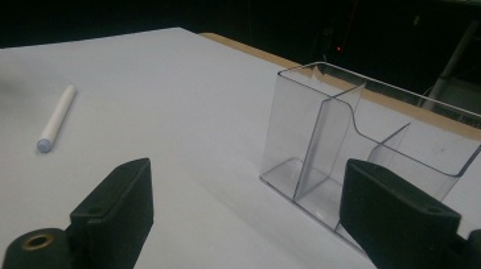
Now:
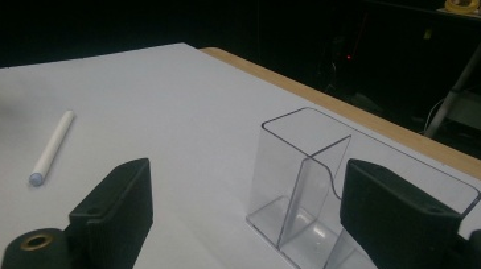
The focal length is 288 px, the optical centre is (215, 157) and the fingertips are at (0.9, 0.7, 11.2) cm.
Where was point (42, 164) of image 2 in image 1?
[49, 131]
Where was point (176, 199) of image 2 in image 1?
[186, 163]
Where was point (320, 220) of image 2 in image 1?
[332, 177]
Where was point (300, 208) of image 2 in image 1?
[313, 166]
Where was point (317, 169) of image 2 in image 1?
[338, 108]
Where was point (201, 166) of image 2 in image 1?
[208, 134]
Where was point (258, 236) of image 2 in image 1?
[272, 192]
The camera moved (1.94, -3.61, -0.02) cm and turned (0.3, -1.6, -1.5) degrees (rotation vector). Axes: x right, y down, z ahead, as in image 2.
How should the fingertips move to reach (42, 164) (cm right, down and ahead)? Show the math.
Match in image 1: (49, 131)
Lens distortion: small
Without the rotation = (49, 131) rotated by (-0.3, 1.6, 1.5) degrees = (60, 129)
Disparity in y = 129 − 164 = -35 px
Pixels from centre = 129 − 157 = -28 px
Depth = (focal length × move down − pixels from centre × move ahead) ÷ disparity = (288 × (-3.61) − (-28) × (-0.02)) ÷ (-35) = (-1039.68 − 0.56) ÷ (-35) = -1040.24 ÷ (-35) = 29.7 cm
Right of the camera = (x − centre x) × depth ÷ focal length = (42 − 215) × 29.7 ÷ 288 = -17.8 cm
Down from the camera = (y − centre y) × depth ÷ focal length = (164 − 157) × 29.7 ÷ 288 = 0.7 cm
From the fingertips = (right, down, depth) − fingertips = (-17.8, 0.7, 29.7) − (0.9, 0.7, 11.2) = (-18.7, 0.0, 18.5) cm
Would the fingertips close on that exact spot? no
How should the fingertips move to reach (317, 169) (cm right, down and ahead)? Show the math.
Match in image 1: (338, 108)
Lens distortion: small
Without the rotation = (338, 108) rotated by (-0.3, 1.6, 1.5) degrees = (349, 112)
Disparity in y = 112 − 169 = -57 px
Pixels from centre = 112 − 157 = -45 px
Depth = (focal length × move down − pixels from centre × move ahead) ÷ disparity = (288 × (-3.61) − (-45) × (-0.02)) ÷ (-57) = (-1039.68 − 0.9) ÷ (-57) = -1040.58 ÷ (-57) = 18.3 cm
Right of the camera = (x − centre x) × depth ÷ focal length = (317 − 215) × 18.3 ÷ 288 = 6.5 cm
Down from the camera = (y − centre y) × depth ÷ focal length = (169 − 157) × 18.3 ÷ 288 = 0.8 cm
From the fingertips = (right, down, depth) − fingertips = (6.5, 0.8, 18.3) − (0.9, 0.7, 11.2) = (5.6, 0.1, 7.1) cm
Would the fingertips close on that exact spot? no
